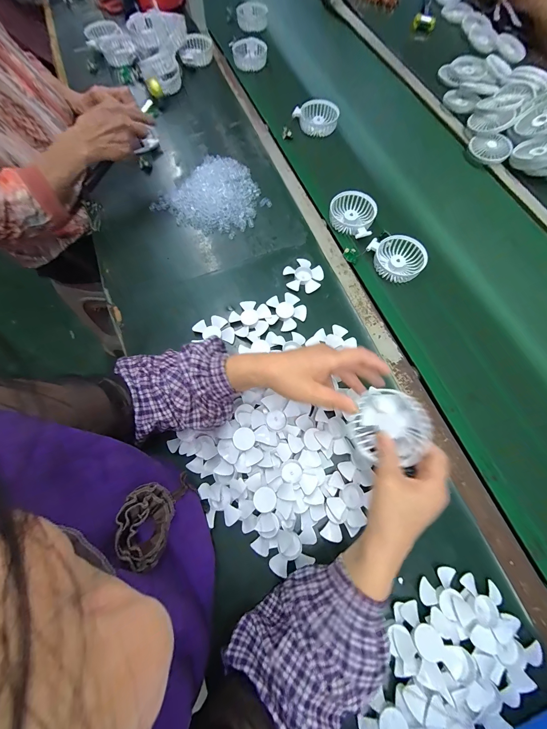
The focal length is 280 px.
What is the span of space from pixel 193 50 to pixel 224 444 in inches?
44.15

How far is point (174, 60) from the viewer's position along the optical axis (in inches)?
29.02

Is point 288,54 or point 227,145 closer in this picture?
point 227,145

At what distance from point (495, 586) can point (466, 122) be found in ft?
3.219

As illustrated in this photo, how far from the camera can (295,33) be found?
1.051 m

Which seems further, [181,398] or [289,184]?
[289,184]

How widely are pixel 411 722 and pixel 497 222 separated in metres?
0.910

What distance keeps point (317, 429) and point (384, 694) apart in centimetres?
31.5

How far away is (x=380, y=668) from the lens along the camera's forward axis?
0.870ft

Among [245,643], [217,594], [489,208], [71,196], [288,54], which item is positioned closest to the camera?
[245,643]

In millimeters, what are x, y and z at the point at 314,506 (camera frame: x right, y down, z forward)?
(58, 200, 391)

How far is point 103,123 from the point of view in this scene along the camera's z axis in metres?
0.517

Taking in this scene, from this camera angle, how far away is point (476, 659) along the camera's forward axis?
331 millimetres

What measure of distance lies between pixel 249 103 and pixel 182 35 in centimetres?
28.9

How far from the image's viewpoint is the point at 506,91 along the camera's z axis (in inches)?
27.61

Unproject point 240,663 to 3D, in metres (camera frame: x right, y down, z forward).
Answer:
(-0.034, 0.307, 0.284)

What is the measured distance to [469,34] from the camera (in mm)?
860

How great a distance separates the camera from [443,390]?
89.2 centimetres

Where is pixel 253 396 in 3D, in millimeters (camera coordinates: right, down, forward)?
(-31, 51, 435)

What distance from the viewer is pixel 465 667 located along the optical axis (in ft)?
1.064

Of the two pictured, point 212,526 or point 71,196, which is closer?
point 212,526

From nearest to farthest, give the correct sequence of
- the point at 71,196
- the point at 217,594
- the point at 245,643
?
the point at 245,643 → the point at 217,594 → the point at 71,196

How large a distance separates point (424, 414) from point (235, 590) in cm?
33.6
